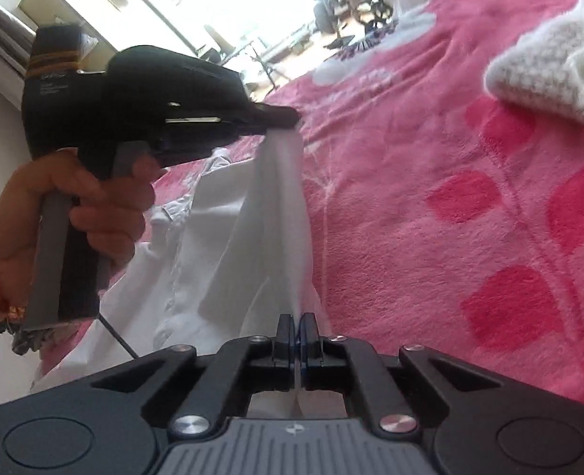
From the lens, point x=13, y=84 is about 1.128m away.
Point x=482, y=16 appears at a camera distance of 0.296m.
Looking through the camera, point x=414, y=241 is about 0.206m away.
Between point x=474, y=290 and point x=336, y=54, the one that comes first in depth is point x=474, y=290.
